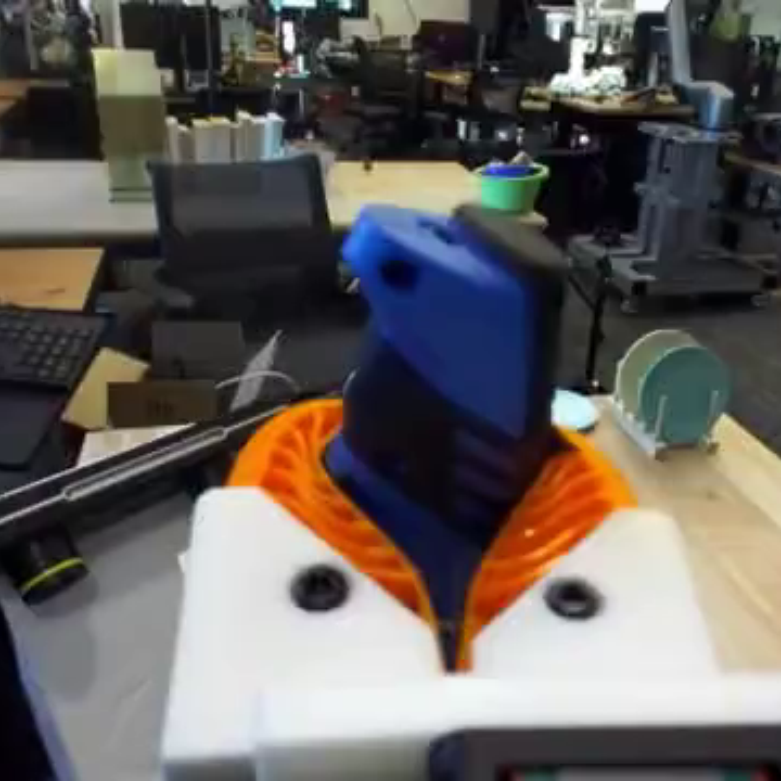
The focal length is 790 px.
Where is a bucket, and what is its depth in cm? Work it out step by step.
Position in the image: (508, 183)
Edges: (481, 190), (539, 188)
Span in pixels = √((539 − 481)² + (190 − 188)²) = 58 px
Actual span ≈ 21.0 cm
Depth = focal length × actual span / span in pixels = 790 × 21.0 / 58 = 286.0 cm
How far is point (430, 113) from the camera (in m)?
5.451
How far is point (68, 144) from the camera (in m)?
4.746
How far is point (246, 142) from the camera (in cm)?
248.9
